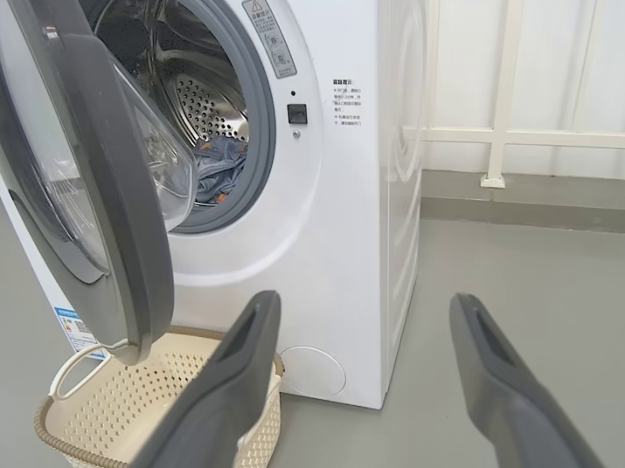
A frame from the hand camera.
**Pixel (559, 182) vs pixel (447, 467), which is nearer the lens? Tell me briefly.**
The closer one is pixel (447, 467).

**Pixel (566, 354) vs pixel (613, 62), which is nearer the lens? Tell me briefly.**
The closer one is pixel (566, 354).

**Pixel (406, 182) vs pixel (380, 75), which is nearer the lens? Tell me briefly.**
The closer one is pixel (380, 75).

**Calculate the distance from pixel (559, 61) to pixel (447, 467). Tell me briefly.**
~101.4 cm

**the camera and pixel (559, 61) less than 60 cm apart?**
no

**Straight-line distance, pixel (566, 354) to pixel (559, 182)? Tell me briefly.**
It comes to 68.3 cm.

